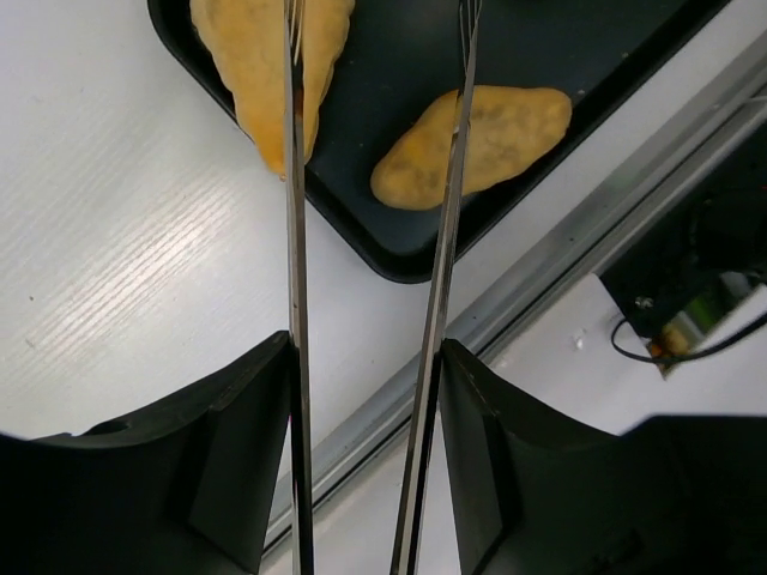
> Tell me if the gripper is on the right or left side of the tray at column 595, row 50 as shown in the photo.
Left.
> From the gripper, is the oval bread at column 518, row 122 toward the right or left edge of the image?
Right.
